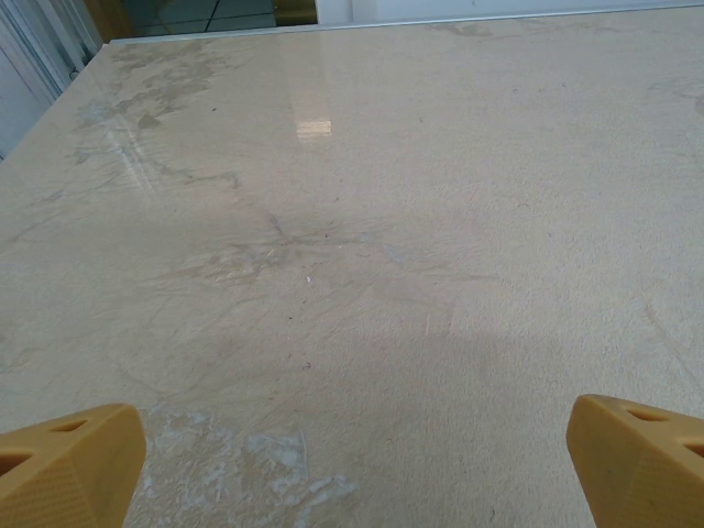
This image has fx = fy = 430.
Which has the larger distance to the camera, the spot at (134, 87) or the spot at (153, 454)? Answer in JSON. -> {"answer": "spot at (134, 87)"}
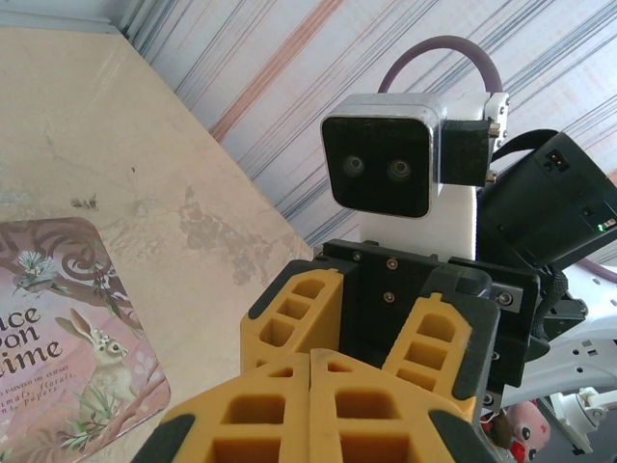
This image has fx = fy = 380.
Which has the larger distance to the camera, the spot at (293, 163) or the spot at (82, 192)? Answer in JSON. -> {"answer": "spot at (293, 163)"}
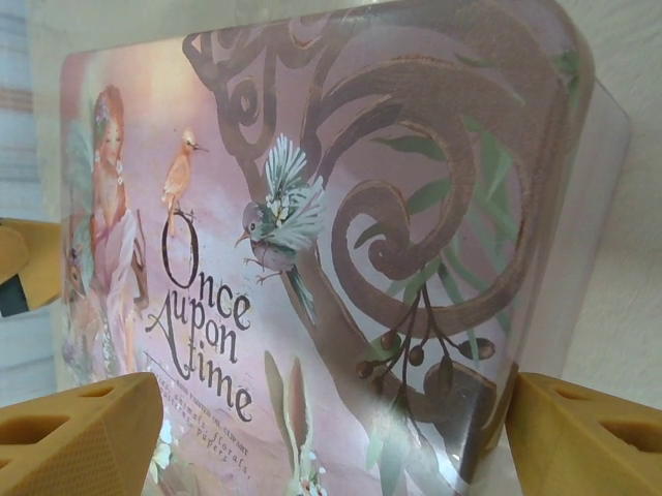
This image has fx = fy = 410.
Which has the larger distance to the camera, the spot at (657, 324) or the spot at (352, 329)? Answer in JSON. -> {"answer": "spot at (657, 324)"}
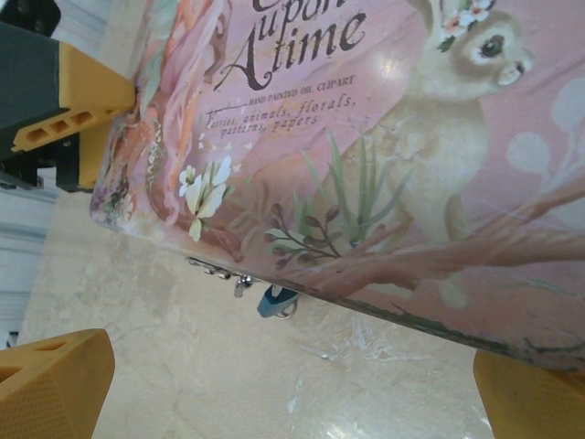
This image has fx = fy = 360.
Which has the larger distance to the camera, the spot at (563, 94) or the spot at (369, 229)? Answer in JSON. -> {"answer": "spot at (369, 229)"}
